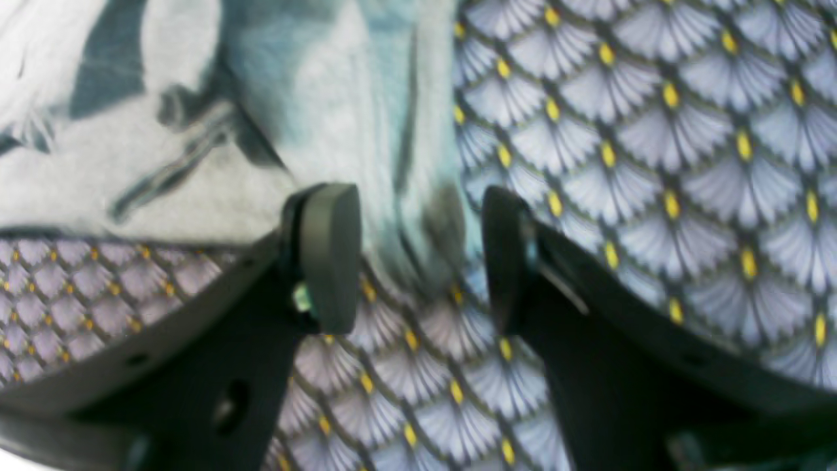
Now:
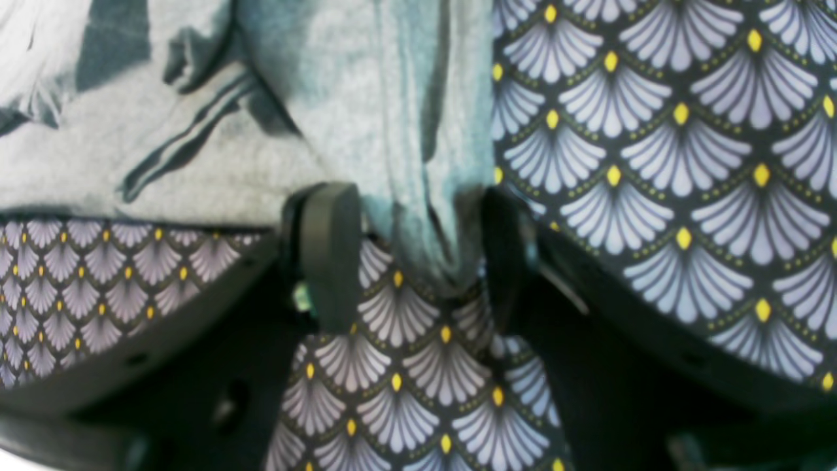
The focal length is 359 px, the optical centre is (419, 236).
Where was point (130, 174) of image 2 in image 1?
[121, 198]
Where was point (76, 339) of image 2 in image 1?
[64, 353]
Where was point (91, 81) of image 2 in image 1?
[84, 111]
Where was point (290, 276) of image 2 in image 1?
on the gripper
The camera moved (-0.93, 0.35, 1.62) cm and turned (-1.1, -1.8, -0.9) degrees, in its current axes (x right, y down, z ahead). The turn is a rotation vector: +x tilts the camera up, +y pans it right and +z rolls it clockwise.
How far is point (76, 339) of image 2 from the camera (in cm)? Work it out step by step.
Same point in image 1: (64, 353)
Lens distortion: small
Corrected for the turn = (64, 353) rotated by (1.1, 1.8, 0.9) degrees = (86, 337)
Disparity in x = 86 − 76 = 10 px
Pixels from centre = 86 − 419 = -333 px
Depth = (focal length × move right − pixels from centre × move ahead) / disparity = (359 × (-0.93) − (-333) × 1.62) / 10 = (-333.87 − (-539.46)) / 10 = 205.59 / 10 = 20.6 cm
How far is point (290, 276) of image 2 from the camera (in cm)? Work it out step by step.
Same point in image 1: it moves with the camera, so can't triangulate
Depth by eye ≈ 8.5 cm
